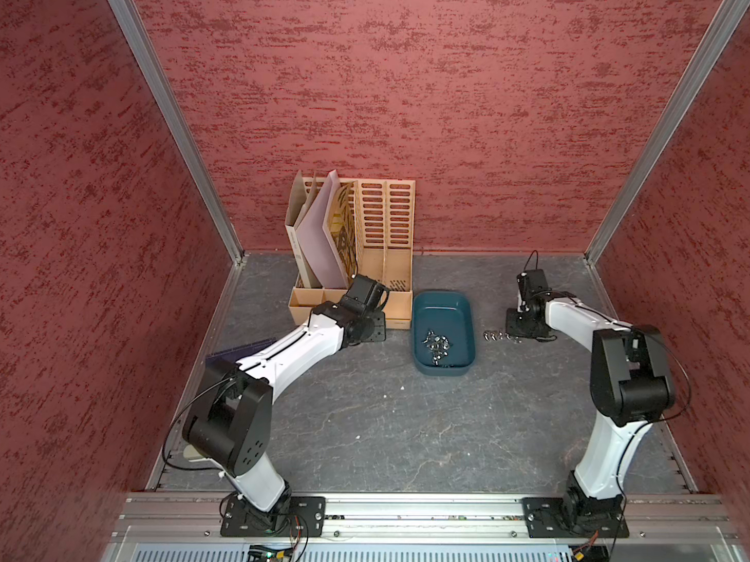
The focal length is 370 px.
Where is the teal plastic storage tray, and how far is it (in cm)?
(443, 322), 104.5 cm
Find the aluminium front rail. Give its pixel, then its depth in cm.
(677, 518), 77.6 cm
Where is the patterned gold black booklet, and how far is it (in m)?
(344, 217), 1.070 m
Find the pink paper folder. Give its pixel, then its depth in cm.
(329, 269), 104.1 cm
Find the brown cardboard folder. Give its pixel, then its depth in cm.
(302, 191), 105.4 cm
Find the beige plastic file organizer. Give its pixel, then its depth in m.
(385, 207), 1.114 m
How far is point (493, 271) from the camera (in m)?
1.197
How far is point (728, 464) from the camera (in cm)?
76.3
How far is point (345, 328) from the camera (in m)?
0.630
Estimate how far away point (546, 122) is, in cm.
92.3
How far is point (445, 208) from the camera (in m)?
1.128
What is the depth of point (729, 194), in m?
0.763
